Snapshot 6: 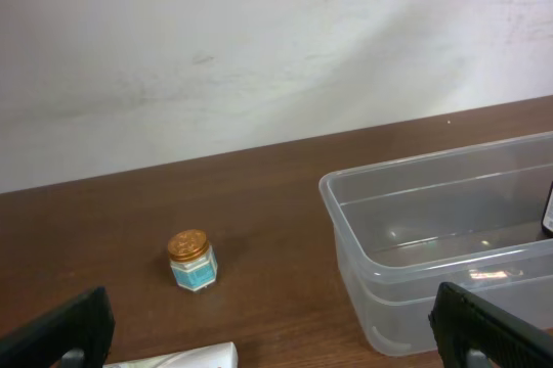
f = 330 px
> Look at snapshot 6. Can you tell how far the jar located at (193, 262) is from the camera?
314 millimeters
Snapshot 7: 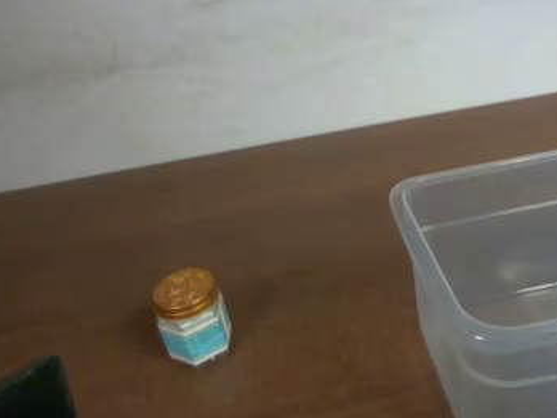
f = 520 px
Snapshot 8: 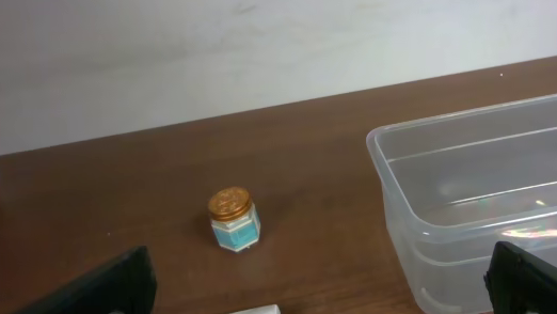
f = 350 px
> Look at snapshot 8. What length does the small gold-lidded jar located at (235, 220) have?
60 millimeters
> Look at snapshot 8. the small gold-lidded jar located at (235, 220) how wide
41 millimeters
